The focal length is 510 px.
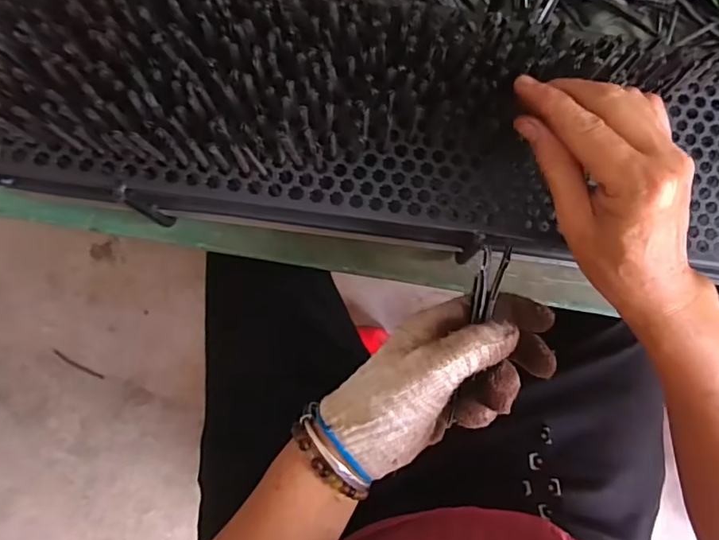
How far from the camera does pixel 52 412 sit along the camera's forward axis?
1.012m

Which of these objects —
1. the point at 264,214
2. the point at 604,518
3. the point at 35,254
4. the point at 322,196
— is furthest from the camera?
the point at 35,254

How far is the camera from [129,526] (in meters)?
1.007

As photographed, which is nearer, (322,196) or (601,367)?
(322,196)

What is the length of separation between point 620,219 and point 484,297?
10.0 cm

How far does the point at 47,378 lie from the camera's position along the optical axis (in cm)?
102.0

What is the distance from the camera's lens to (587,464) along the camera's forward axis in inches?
15.81

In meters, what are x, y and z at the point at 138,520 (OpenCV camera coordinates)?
(-0.393, 0.457, 1.001)

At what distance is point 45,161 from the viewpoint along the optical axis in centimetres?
32.4

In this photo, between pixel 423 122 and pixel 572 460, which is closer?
pixel 423 122

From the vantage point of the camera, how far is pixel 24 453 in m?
1.004

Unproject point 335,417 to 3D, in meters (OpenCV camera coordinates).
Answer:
(-0.011, 0.080, 0.280)

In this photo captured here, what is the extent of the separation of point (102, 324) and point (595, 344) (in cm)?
89.0

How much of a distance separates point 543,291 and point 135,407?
2.738 ft

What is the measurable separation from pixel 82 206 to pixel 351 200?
8.27 inches

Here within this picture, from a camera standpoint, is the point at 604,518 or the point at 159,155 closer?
the point at 159,155

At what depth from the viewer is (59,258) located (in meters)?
1.033

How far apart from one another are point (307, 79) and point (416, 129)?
2.77 inches

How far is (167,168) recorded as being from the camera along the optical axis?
1.059 feet

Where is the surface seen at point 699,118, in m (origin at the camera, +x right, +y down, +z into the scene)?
(0.225, -0.101, 0.310)

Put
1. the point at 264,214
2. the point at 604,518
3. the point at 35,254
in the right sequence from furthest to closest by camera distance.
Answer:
1. the point at 35,254
2. the point at 604,518
3. the point at 264,214

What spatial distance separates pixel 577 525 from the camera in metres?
0.390

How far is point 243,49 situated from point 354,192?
98 mm
